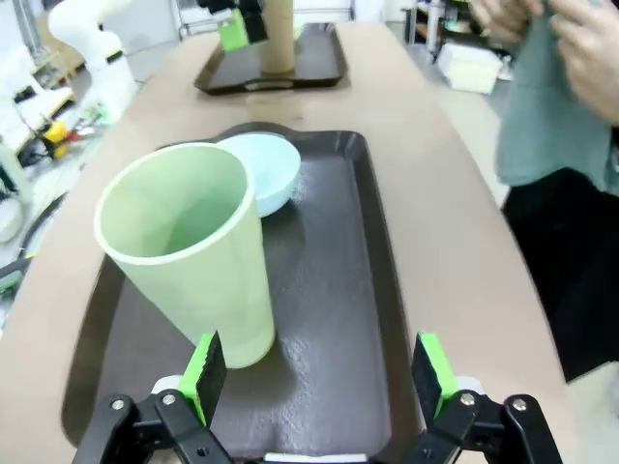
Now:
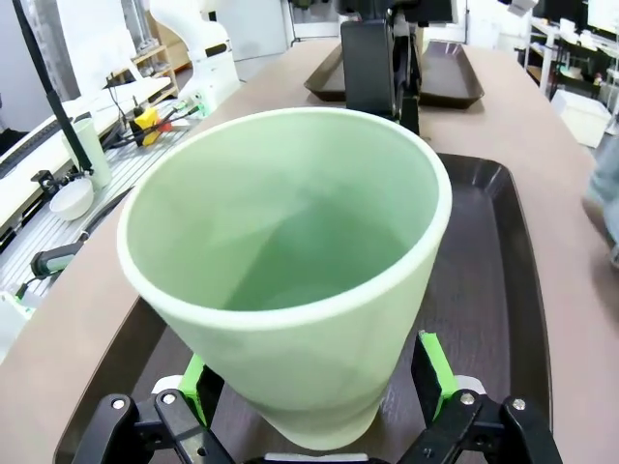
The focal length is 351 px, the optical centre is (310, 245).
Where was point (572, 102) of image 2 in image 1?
[460, 55]
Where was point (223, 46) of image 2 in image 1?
[119, 53]
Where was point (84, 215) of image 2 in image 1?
[17, 233]
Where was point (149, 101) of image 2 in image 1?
[53, 112]
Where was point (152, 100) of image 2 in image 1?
[54, 110]
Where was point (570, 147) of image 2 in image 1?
[428, 106]
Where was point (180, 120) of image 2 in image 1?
[86, 128]
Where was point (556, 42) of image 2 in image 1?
[442, 0]
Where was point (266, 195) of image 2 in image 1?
[178, 189]
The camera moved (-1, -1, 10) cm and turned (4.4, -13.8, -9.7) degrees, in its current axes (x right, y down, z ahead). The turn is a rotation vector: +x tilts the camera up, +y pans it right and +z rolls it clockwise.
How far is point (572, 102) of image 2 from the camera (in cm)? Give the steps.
Match in image 1: (460, 55)
Lens distortion: too large to triangulate
Estimated depth ~ 181.7 cm
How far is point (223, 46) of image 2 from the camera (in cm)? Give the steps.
Match in image 1: (119, 53)
Lens distortion: too large to triangulate
Estimated depth ~ 77.3 cm
